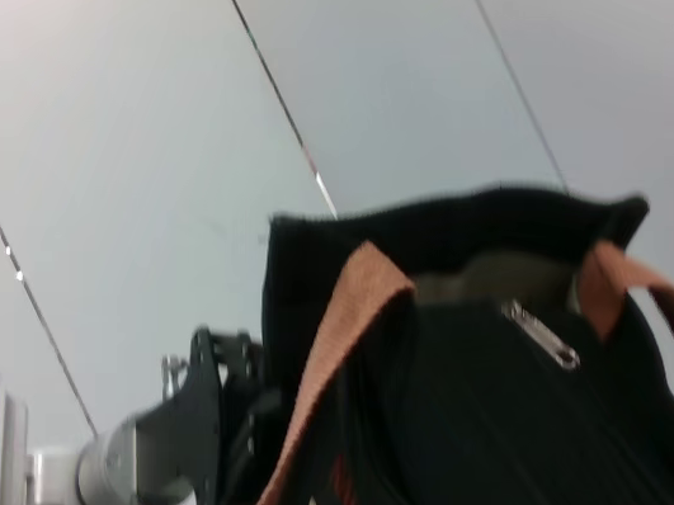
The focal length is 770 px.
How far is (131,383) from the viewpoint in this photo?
0.910 m

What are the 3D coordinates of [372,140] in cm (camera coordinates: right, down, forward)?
(4.4, -13.9, 95.3)

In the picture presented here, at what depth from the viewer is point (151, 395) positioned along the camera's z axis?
91.7 cm

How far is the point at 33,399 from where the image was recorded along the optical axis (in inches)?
34.20

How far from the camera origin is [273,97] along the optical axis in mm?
1044

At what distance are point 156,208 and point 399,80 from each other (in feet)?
1.096

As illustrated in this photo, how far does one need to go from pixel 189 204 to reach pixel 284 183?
0.133 m

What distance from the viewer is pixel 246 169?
1.013 meters

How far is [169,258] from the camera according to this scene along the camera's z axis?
953 millimetres

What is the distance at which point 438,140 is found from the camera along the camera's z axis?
34.49 inches

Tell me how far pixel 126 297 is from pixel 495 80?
1.614 feet

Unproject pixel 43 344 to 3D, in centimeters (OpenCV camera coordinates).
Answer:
(-33.3, 10.5, 88.2)

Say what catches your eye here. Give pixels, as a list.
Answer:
- bag (504, 462)
- zipper (543, 338)

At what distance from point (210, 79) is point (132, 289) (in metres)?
0.294

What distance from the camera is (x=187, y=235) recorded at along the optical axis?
96.6 cm
